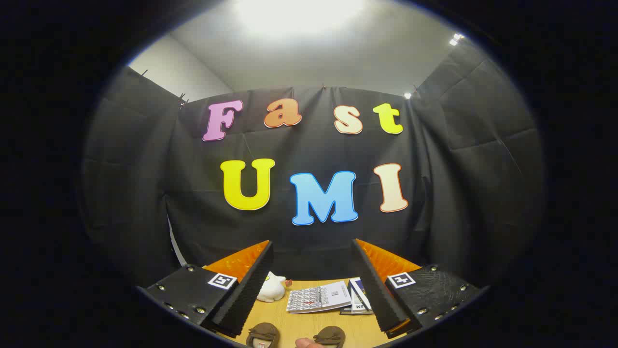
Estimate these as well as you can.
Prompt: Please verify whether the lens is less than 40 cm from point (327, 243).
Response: No.

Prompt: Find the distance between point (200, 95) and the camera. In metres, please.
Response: 1.525

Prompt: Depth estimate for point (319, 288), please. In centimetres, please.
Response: 51.1

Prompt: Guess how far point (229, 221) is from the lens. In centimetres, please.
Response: 76.9

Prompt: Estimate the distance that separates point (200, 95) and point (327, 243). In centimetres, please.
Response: 260.9

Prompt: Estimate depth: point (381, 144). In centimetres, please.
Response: 85.2

